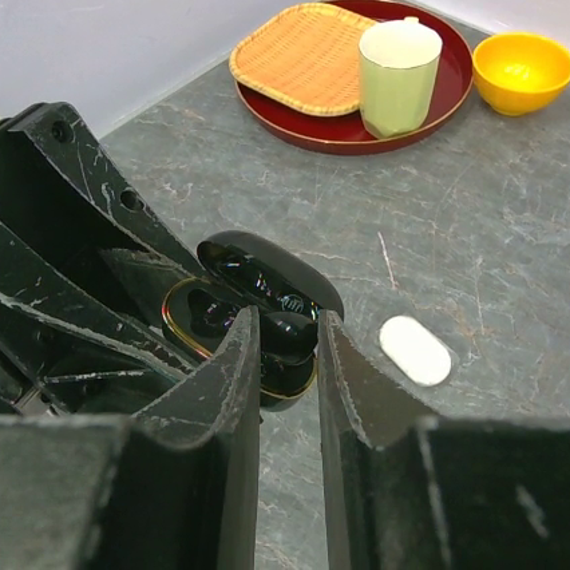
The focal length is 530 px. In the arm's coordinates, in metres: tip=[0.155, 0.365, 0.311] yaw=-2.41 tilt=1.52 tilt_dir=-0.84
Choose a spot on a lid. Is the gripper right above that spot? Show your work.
Lid: pixel (272, 278)
Where the gripper would land: (327, 521)
Offset right in the image ≈ -0.006 m
Offset up in the image ≈ 0.019 m
Image right, in the arm's axes = (cos(yaw), sin(yaw)) = (cos(-2.41), sin(-2.41)) = (-0.744, -0.668)
Image up, in the arm's axes = (-sin(yaw), cos(yaw)) = (0.668, -0.744)
Move = offset right * image right + offset up * image up = -0.006 * (-0.744, -0.668) + 0.019 * (0.668, -0.744) = (0.017, -0.010) m
Goal = tip + move = (0.155, 0.365) + (0.017, -0.010) = (0.172, 0.355) m
Distance to move = sqrt(0.017^2 + (-0.010)^2) = 0.01972 m
Lined up (within 0.02 m)? 0.01972 < 0.02, so yes
